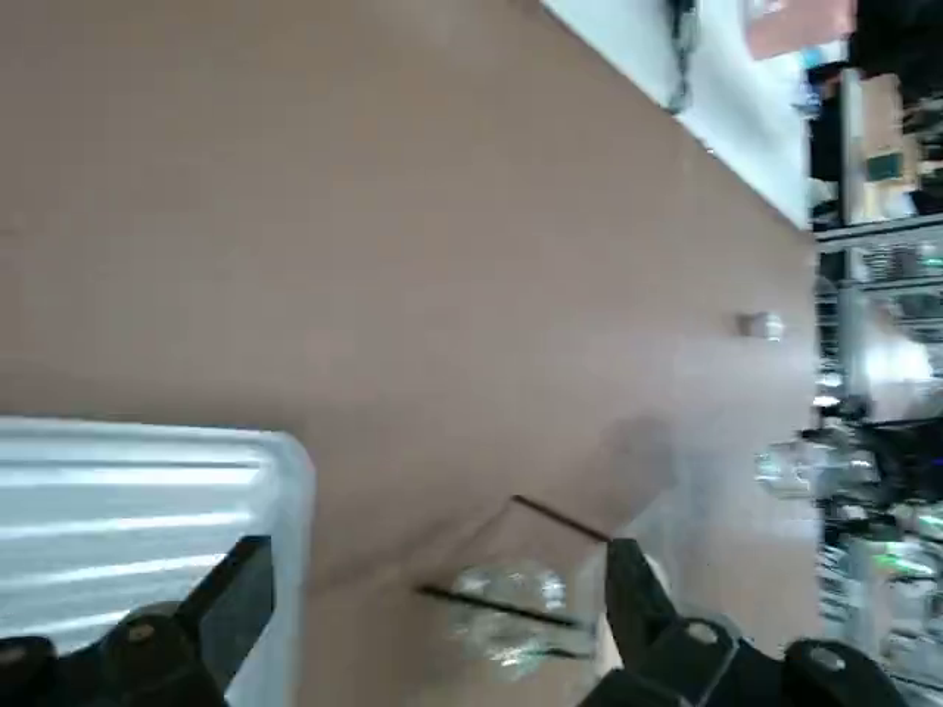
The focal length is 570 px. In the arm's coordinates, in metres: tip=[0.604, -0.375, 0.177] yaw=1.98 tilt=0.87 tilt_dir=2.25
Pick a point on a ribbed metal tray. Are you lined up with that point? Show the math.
Ribbed metal tray: at (120, 514)
Spot straight below the gripper: (184, 486)
Error right in the image: about -0.027 m
Error up in the image: about -0.009 m
Image right, in the arm's axes = (cos(yaw), sin(yaw)) = (cos(1.98), sin(1.98)) = (-0.398, 0.917)
Image up, in the arm's axes = (-sin(yaw), cos(yaw)) = (-0.917, -0.398)
Move = error right * image right + error up * image up = -0.027 * (-0.398, 0.917) + (-0.009) * (-0.917, -0.398) = (0.019, -0.021) m
Target = tip + move = (0.604, -0.375) + (0.019, -0.021) = (0.623, -0.396) m
Distance to move = sqrt(0.019^2 + (-0.021)^2) = 0.028 m
Lined up (within 0.02 m)? 0.028 >= 0.02, so no
